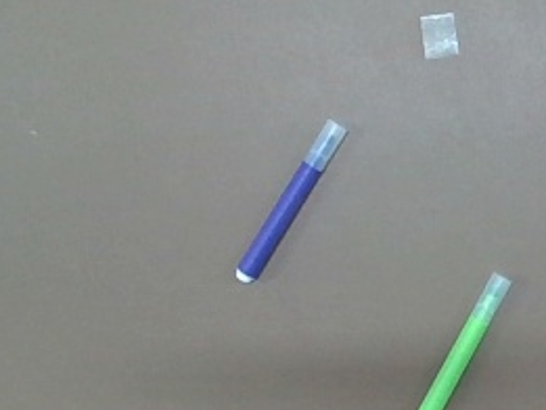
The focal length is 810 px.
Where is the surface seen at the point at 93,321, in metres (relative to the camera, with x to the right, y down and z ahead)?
(-0.129, 0.086, 0.629)

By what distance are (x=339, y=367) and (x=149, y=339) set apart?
142 mm

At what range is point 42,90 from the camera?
2.064ft

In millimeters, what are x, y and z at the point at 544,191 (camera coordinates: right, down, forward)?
(192, -10, 552)

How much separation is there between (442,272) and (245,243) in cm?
14.4

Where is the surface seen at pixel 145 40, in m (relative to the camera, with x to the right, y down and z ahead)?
(-0.087, -0.117, 0.611)

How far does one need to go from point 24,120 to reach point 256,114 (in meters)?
0.17

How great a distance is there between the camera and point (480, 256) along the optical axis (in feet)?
1.85

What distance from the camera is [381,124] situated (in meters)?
0.58

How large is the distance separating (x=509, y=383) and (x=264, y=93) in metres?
0.27

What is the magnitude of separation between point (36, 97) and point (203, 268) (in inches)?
6.79

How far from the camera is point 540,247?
55.4 centimetres

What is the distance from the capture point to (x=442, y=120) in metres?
0.57

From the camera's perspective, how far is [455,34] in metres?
0.56

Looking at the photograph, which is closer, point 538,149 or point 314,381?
point 538,149

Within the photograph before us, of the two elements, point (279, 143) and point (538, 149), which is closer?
point (538, 149)

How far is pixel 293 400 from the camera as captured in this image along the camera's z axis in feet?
1.96

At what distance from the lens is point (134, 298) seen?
621 millimetres

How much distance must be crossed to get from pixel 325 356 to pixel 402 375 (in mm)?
58

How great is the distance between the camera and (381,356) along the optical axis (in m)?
0.58
